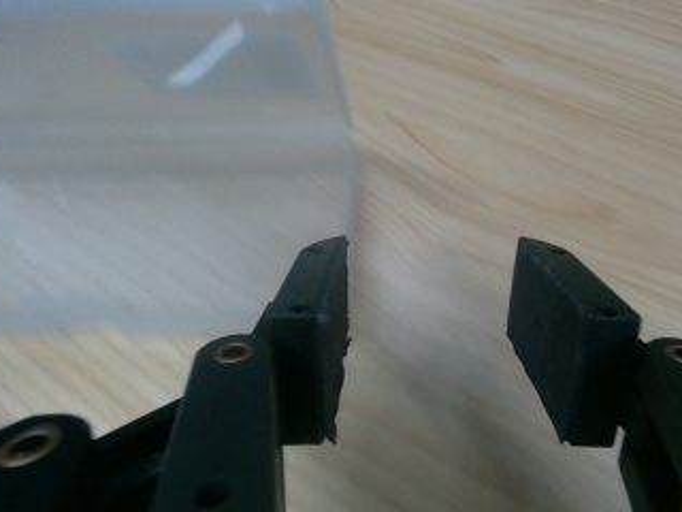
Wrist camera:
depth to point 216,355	7cm
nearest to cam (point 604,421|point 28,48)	point 604,421
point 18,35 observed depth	26cm
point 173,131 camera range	20cm
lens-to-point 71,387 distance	15cm
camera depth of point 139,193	19cm
